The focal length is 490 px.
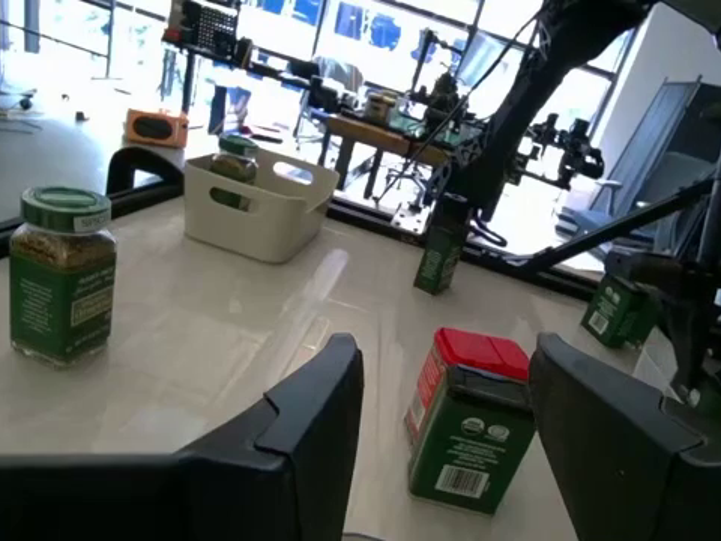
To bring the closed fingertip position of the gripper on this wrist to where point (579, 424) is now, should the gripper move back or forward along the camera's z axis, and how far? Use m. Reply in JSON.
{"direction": "back", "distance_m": 0.030}

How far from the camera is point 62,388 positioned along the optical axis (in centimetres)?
35.3

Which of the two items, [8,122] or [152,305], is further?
[8,122]

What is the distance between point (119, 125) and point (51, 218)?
440.8 centimetres

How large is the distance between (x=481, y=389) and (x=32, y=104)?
4.792m

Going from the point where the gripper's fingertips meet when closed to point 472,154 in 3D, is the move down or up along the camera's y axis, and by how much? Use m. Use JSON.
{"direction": "up", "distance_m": 0.176}

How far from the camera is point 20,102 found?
3.869 m

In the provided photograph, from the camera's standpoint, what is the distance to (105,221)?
1.156ft

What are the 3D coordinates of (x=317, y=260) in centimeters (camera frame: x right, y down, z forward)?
(-5.9, -1.4, 69.6)

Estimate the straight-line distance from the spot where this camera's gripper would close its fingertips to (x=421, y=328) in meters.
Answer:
0.485

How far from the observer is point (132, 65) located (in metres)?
4.062

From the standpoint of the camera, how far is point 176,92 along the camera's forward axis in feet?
13.033

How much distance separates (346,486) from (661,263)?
1.089 feet

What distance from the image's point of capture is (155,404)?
14.18 inches

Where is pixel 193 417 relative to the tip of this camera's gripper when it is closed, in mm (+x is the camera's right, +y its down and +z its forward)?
(-138, 85, 249)

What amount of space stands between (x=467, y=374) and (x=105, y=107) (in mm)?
4689

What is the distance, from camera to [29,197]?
12.95 inches

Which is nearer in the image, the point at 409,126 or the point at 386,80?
the point at 409,126

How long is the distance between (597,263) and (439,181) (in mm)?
437

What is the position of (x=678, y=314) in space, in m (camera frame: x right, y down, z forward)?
(0.237, 0.033, 0.343)

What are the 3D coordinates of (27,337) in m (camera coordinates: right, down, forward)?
(-0.237, 0.048, 0.365)

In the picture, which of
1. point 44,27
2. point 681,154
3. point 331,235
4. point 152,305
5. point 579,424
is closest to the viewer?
point 579,424

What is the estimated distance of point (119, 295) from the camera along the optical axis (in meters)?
0.483

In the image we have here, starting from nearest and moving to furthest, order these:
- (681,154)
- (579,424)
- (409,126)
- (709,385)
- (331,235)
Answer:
(579,424), (709,385), (331,235), (409,126), (681,154)

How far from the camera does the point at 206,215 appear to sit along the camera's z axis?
0.639 metres

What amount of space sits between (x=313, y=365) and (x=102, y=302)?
343 mm
